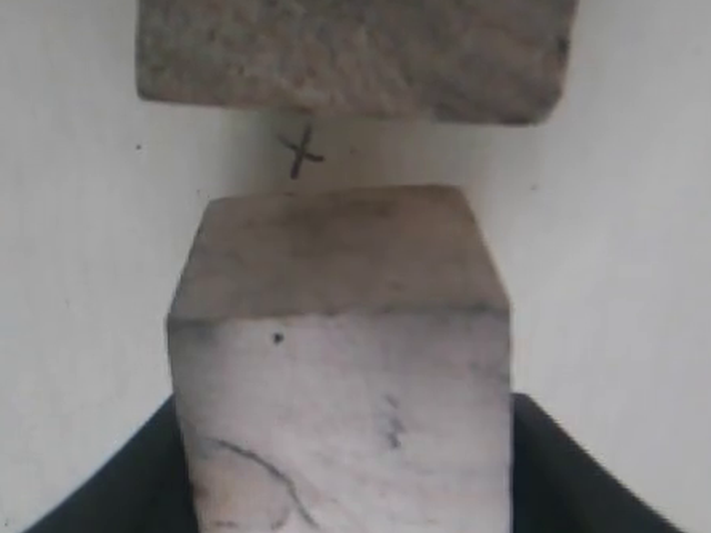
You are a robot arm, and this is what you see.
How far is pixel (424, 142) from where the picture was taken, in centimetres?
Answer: 13.9cm.
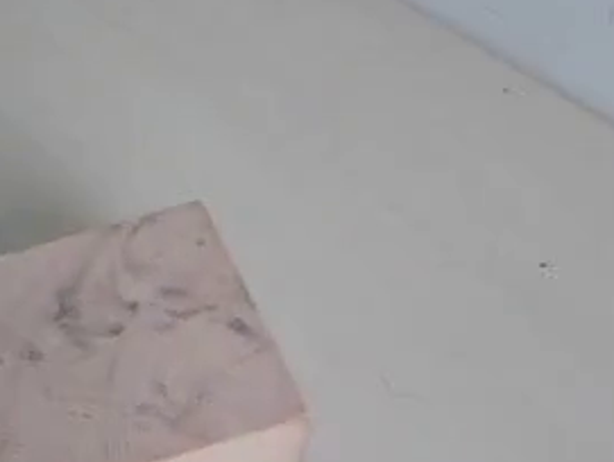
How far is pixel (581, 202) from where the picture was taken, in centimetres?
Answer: 41.9cm.
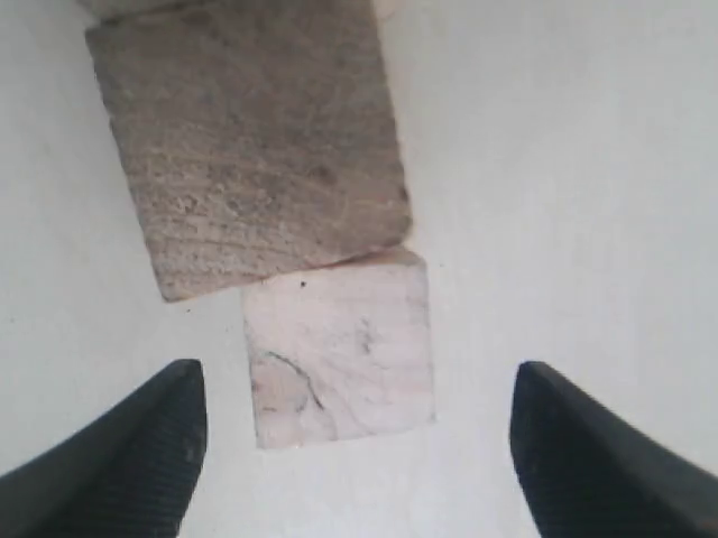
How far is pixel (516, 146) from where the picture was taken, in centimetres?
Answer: 15.3cm.
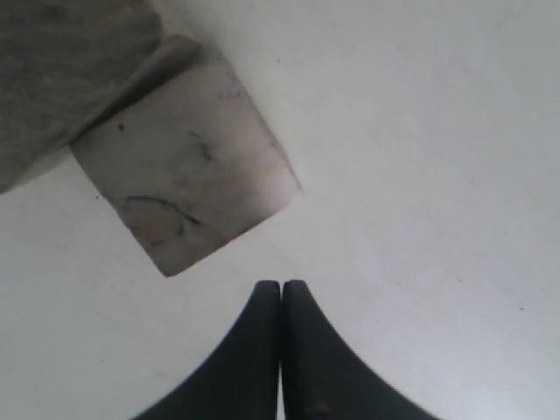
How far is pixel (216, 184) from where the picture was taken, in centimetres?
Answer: 10.0cm.
